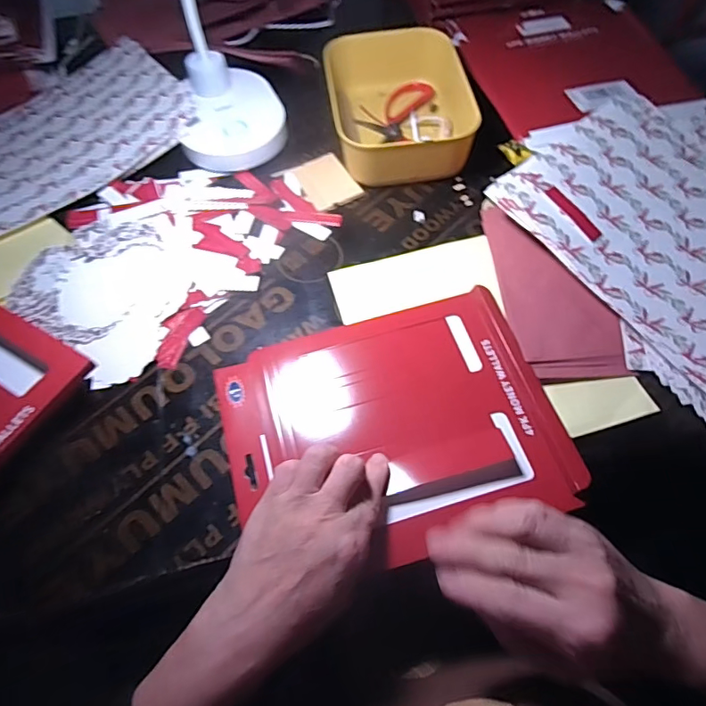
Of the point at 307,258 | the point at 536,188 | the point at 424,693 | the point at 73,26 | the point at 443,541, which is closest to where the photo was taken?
the point at 443,541

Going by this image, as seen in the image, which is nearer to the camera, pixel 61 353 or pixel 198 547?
pixel 198 547

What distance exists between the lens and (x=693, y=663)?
267mm

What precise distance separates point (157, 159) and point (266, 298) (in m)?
0.224

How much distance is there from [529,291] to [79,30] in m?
0.712

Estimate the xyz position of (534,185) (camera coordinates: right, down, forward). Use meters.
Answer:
(0.159, -0.145, 0.439)

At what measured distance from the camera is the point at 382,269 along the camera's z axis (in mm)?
475

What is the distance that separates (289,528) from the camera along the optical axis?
0.989ft

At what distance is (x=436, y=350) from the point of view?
427 millimetres

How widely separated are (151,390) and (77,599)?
0.162 m

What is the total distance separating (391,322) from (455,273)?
3.16 inches

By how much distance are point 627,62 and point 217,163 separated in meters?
0.471

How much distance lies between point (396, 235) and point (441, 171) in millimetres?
88

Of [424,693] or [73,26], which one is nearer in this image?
[424,693]

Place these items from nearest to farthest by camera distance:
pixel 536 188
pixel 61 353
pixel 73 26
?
pixel 61 353 < pixel 536 188 < pixel 73 26

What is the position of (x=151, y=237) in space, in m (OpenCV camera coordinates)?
(-0.196, -0.112, 0.499)

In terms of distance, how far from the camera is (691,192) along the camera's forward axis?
441 millimetres

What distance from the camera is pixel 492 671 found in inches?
13.54

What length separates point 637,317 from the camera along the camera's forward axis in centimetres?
39.8

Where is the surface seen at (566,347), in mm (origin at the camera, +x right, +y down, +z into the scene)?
(177, -4, 407)

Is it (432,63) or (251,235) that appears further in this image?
(432,63)

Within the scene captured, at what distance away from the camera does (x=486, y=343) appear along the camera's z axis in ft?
1.379

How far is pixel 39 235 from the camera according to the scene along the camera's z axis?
0.520m
